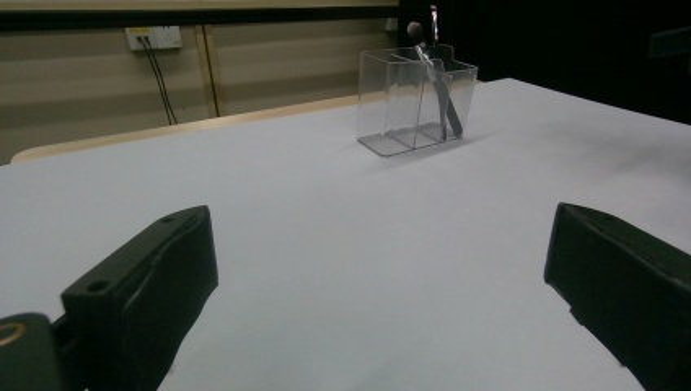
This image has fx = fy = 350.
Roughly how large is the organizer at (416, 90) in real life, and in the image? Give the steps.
Physical size ≈ 13.1 cm
Edge pixels: (359, 101), (470, 101)
Size in pixels = 470 - 359 = 111 px
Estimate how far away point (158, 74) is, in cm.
130.1
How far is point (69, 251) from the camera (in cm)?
24.6
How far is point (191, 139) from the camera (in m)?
0.410
